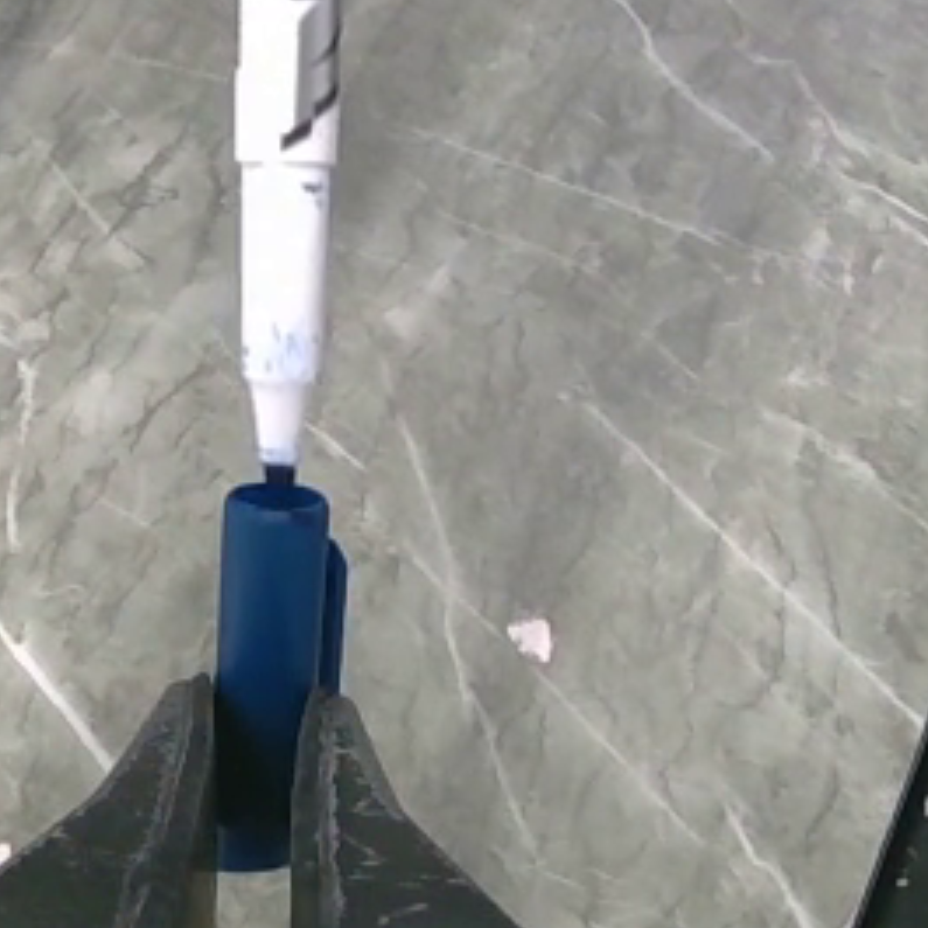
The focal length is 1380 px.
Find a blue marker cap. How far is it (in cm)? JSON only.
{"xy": [274, 590], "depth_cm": 13.9}
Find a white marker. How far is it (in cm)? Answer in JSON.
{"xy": [281, 99], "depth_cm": 12.7}
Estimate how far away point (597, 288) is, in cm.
30.9
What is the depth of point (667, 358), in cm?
29.9
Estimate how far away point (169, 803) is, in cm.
10.8
